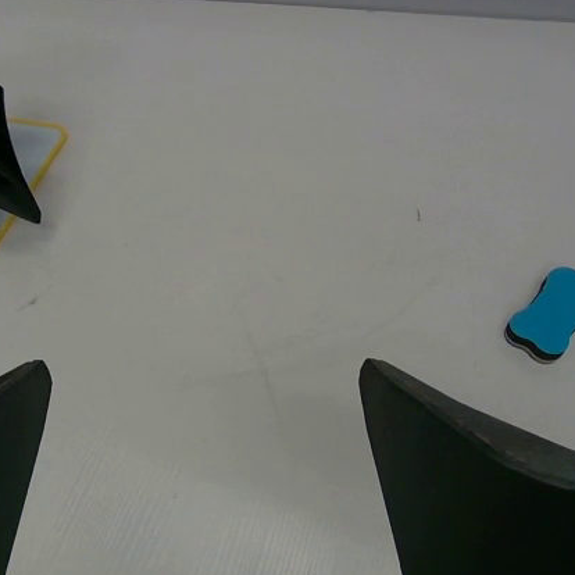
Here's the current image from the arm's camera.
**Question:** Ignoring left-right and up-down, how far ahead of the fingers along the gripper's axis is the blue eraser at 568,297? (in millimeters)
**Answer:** Estimated 172mm.

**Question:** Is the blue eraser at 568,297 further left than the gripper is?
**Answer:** Nope

